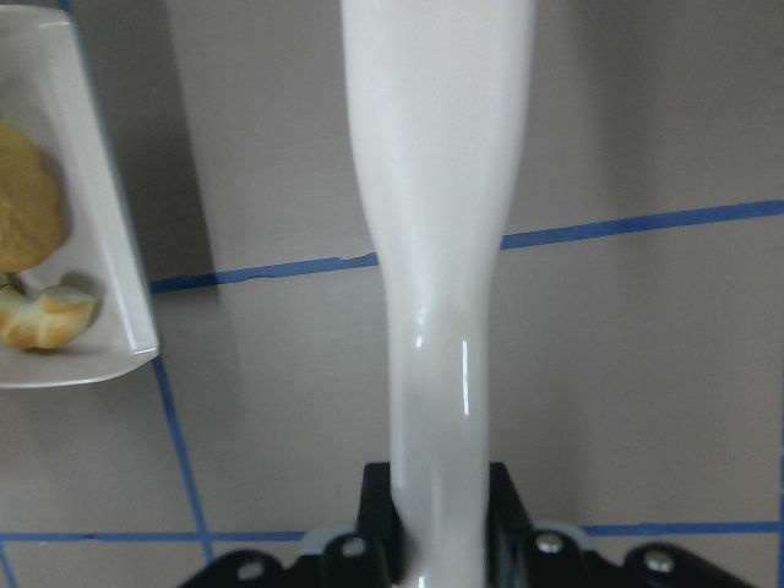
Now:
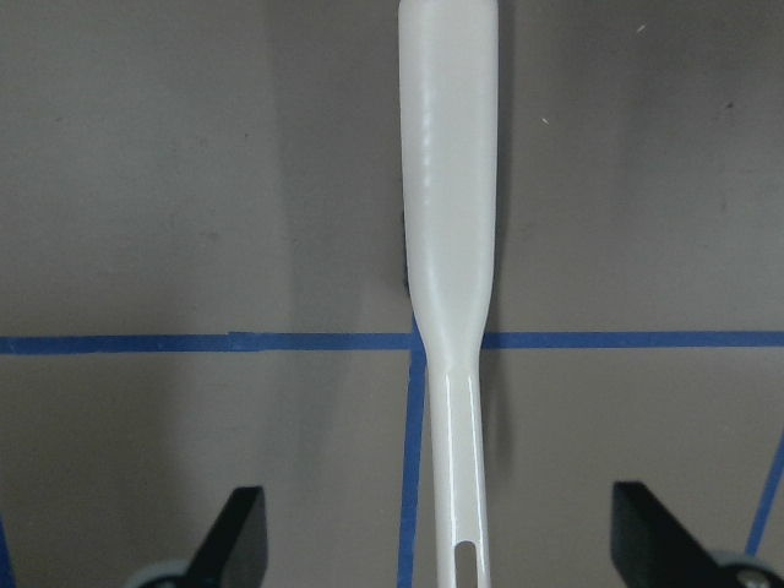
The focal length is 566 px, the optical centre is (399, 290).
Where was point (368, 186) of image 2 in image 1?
[736, 424]
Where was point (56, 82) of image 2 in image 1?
[528, 383]
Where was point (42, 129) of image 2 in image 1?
[518, 409]
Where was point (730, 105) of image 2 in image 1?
out of view
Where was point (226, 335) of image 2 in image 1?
[634, 522]
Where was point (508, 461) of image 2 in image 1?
out of view
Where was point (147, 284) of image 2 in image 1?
[581, 493]
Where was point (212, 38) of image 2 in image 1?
[624, 349]
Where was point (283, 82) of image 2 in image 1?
[672, 368]
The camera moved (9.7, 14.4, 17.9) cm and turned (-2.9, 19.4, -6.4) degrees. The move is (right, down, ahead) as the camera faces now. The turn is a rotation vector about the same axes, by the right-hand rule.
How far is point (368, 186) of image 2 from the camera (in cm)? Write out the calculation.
Match in image 1: (736, 424)
Lens distortion: small
Without the rotation = (736, 424) rotated by (2.9, -19.4, 6.4) degrees = (498, 402)
Shift in y = 402 - 186 = 216 px
Pixels from centre = 402 - 290 = 112 px
Depth = (focal length * move down - pixels from centre * move ahead) / shift = (566 * 14.4 - 112 * 17.9) / 216 = (8150.4 - 2004.8) / 216 = 6145.6 / 216 = 28.5 cm
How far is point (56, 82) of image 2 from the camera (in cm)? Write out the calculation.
Match in image 1: (528, 383)
Lens distortion: small
Without the rotation = (528, 383) rotated by (2.9, -19.4, 6.4) degrees = (325, 355)
Shift in y = 355 - 82 = 273 px
Pixels from centre = 355 - 290 = 65 px
Depth = (focal length * move down - pixels from centre * move ahead) / shift = (566 * 14.4 - 65 * 17.9) / 273 = (8150.4 - 1163.5) / 273 = 6986.9 / 273 = 25.6 cm
